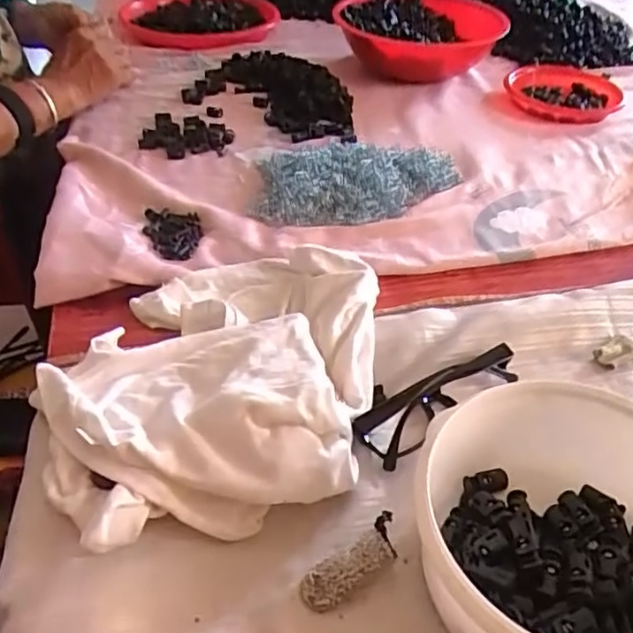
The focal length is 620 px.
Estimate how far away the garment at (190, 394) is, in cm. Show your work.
Endpoints: (31, 399), (372, 399)
True size ≈ 24.8 cm
Apparent size = 372 − 31 = 341 px
Depth = focal length × true size / apparent size = 620 × 24.8 / 341 = 45.1 cm
